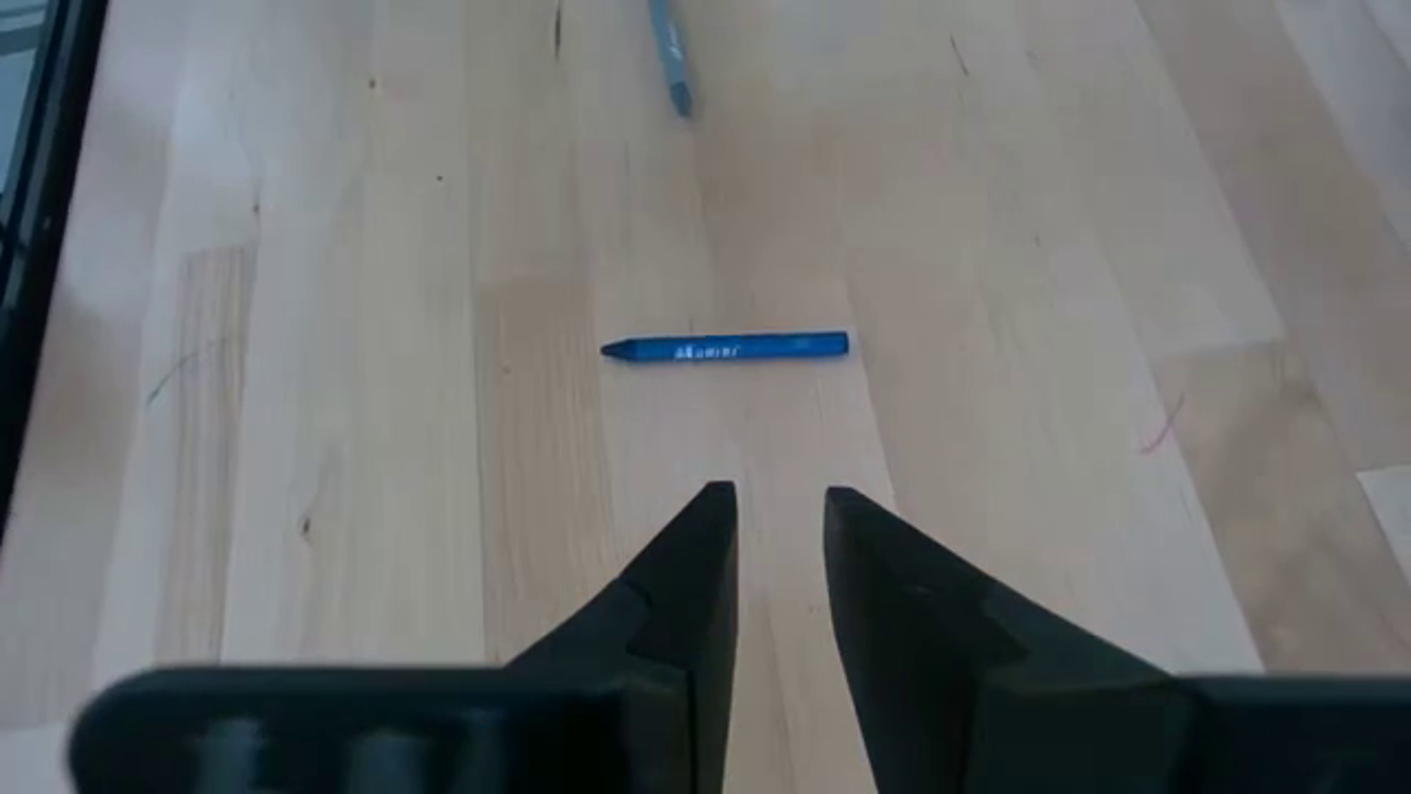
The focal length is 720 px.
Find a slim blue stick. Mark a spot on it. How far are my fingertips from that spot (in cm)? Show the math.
Where the fingertips would meet: at (771, 514), depth ≈ 10.9 cm
Slim blue stick: at (728, 349), depth ≈ 25.2 cm
Ahead = object depth - fingertip depth = 25.2 - 10.9 = 14.3 cm
Right of the fingertips ≈ -0.1 cm
Down from the fingertips ≈ -3.3 cm
Total distance = √(ahead² + right² + down²) = √(14.3² + (-0.1)² + (-3.3)²) = 14.7 cm
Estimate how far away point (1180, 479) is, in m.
0.225
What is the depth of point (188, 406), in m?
0.269
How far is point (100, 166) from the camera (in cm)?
31.3
